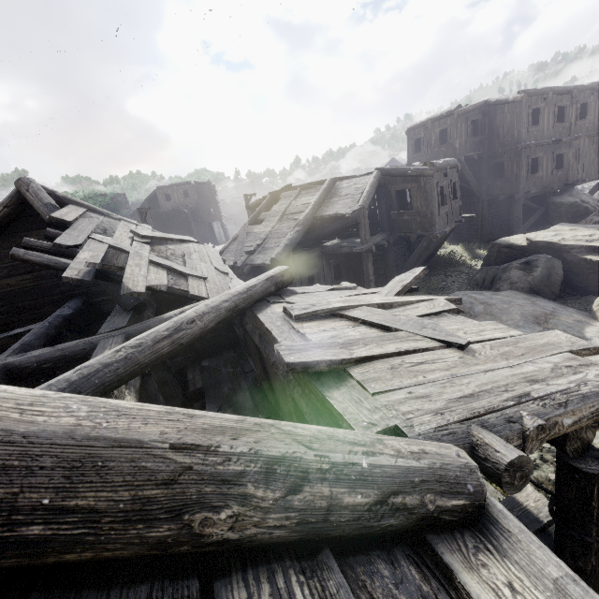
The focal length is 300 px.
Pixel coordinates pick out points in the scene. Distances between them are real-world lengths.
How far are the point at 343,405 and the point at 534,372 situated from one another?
2.03 metres

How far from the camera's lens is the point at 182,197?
39812 mm

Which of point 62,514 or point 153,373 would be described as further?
point 153,373

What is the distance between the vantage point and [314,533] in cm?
109

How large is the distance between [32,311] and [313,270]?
10.1m

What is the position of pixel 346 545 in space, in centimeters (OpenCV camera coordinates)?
(19, 100, 122)

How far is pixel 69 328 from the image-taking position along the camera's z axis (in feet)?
28.5

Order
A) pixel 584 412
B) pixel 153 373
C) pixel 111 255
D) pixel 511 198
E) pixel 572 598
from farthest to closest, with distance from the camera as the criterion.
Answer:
pixel 511 198 > pixel 153 373 > pixel 111 255 > pixel 584 412 > pixel 572 598

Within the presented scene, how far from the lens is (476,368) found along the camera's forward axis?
117 inches

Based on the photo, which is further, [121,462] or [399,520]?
[399,520]

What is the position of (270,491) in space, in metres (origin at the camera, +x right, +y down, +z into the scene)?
(-0.10, 0.64, 1.00)

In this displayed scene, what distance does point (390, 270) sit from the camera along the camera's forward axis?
595 inches

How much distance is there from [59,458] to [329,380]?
2334mm

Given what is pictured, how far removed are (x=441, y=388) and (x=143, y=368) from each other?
330 cm

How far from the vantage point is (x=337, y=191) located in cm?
1454

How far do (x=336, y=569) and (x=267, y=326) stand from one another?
3.46 m

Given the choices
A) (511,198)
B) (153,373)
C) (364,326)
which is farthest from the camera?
(511,198)

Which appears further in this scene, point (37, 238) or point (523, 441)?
point (37, 238)

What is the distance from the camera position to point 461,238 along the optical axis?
2294 cm

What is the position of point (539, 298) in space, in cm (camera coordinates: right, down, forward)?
(860, -5, 1073)

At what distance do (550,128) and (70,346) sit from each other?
2630cm

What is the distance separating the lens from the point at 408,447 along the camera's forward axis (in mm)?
1487

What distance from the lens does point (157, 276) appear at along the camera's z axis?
6.08m
